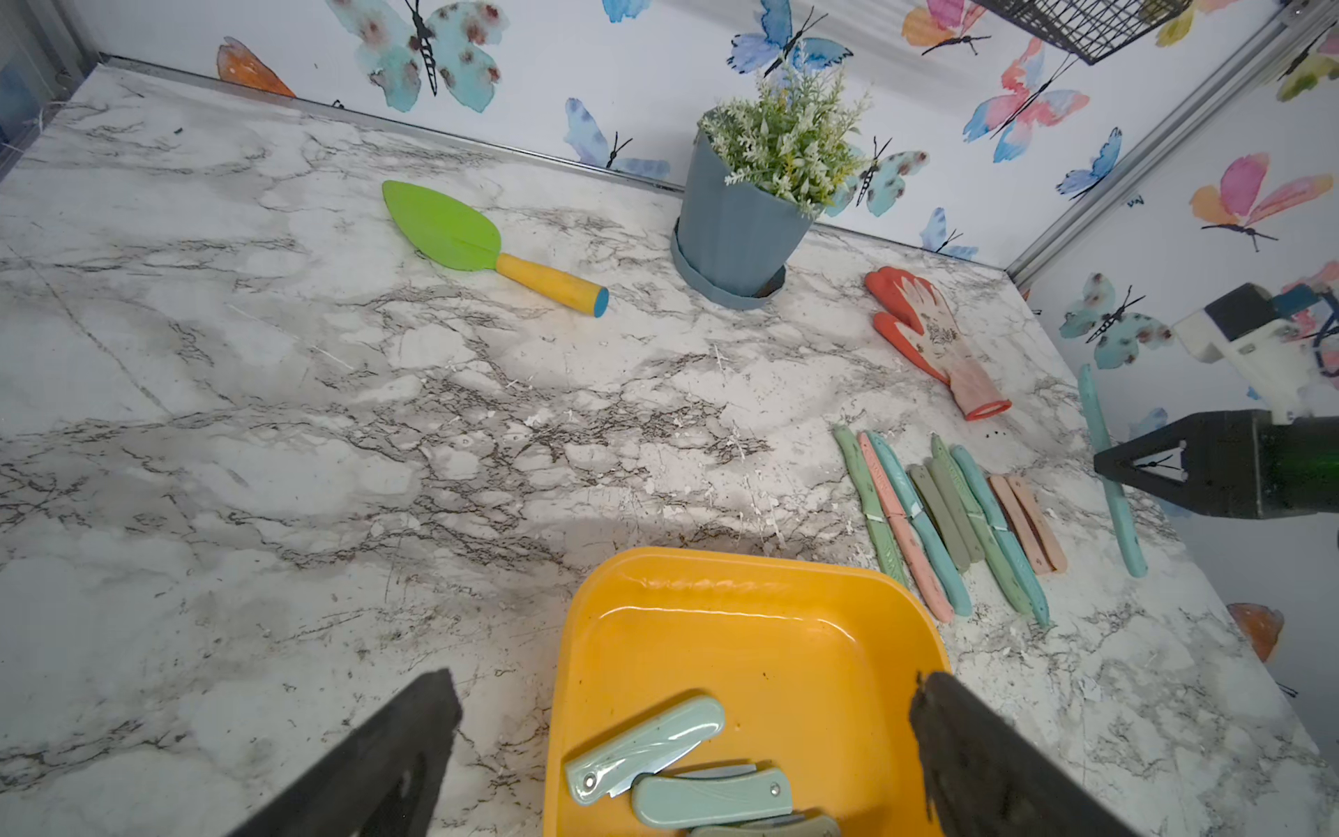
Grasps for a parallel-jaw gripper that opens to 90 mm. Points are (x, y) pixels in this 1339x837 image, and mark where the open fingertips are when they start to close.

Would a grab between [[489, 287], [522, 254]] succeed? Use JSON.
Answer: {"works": true}

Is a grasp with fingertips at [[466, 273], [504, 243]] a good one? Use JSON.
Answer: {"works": false, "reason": "slips"}

